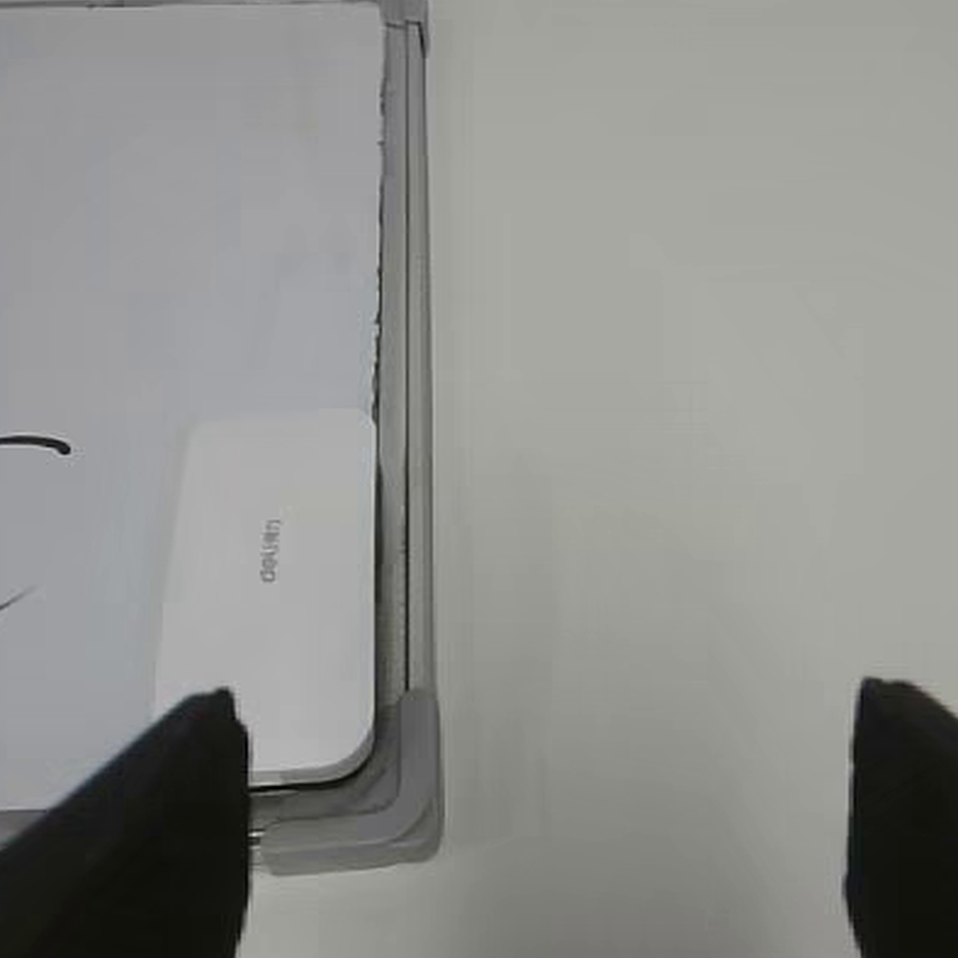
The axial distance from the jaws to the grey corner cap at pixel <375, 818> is 17.0 cm.
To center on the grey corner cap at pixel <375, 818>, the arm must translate left.
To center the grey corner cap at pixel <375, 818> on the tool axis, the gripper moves 4.5 cm left and 14.0 cm down.
